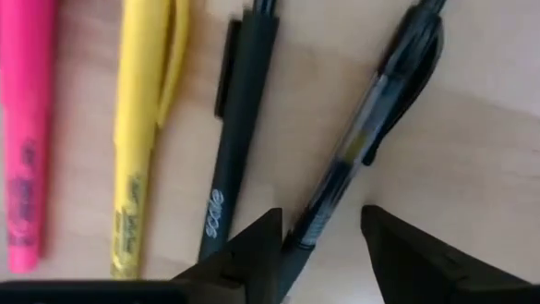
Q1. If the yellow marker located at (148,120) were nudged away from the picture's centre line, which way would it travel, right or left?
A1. left

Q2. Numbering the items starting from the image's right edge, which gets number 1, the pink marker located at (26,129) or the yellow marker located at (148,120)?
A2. the yellow marker

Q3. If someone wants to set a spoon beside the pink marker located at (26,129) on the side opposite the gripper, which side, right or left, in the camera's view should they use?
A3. left

